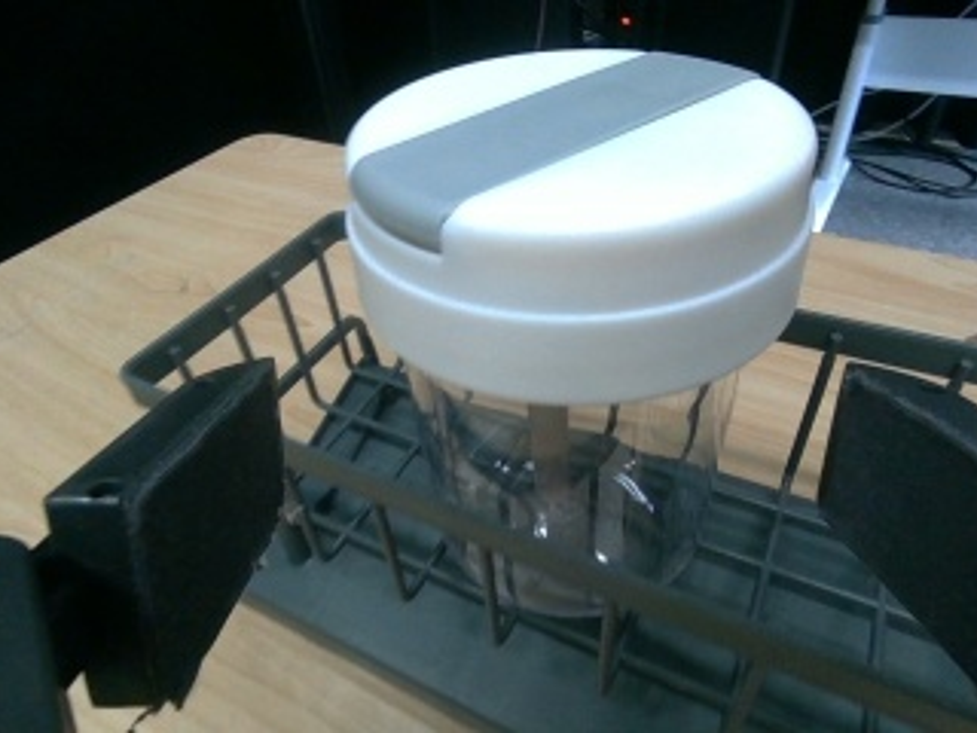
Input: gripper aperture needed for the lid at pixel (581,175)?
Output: 7.4 centimetres
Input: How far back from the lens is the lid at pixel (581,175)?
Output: 9.5 centimetres
